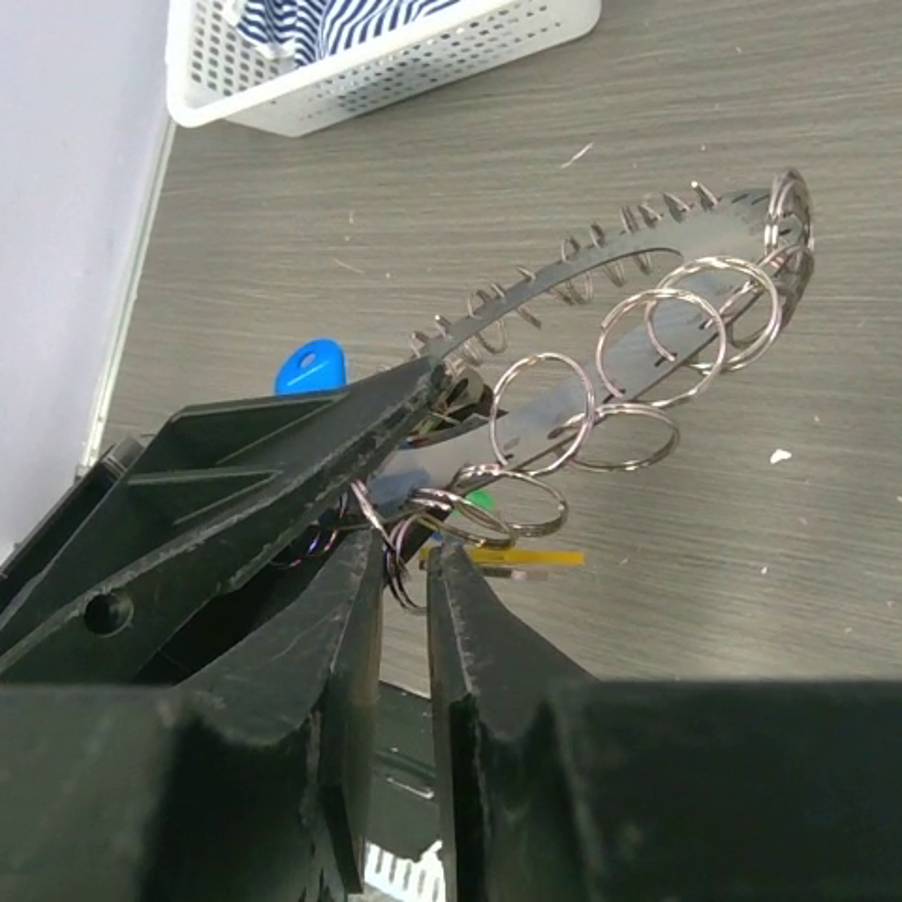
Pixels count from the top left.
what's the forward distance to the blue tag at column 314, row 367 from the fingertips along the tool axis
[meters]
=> That'd be 0.078 m.
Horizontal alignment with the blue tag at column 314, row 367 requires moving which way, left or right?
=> Left, no doubt.
